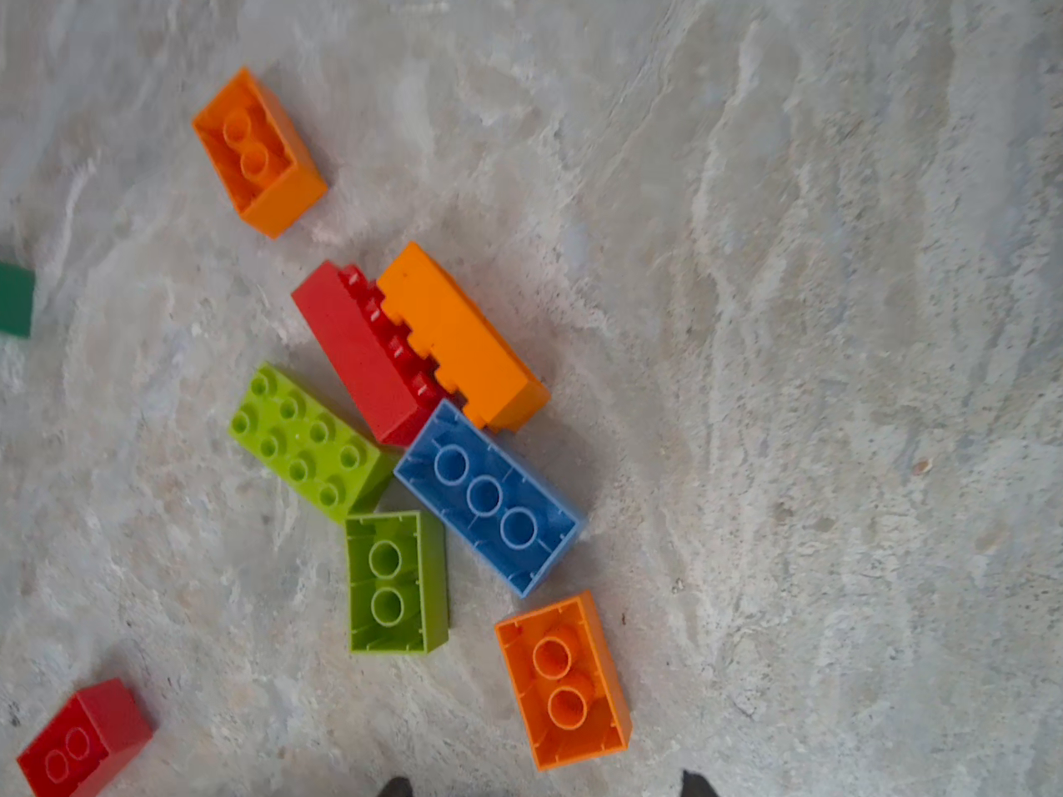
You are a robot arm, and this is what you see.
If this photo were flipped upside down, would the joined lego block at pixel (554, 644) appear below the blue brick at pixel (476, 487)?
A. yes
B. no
B. no
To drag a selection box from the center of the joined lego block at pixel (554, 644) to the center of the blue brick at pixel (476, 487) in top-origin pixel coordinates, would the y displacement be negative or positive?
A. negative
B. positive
A. negative
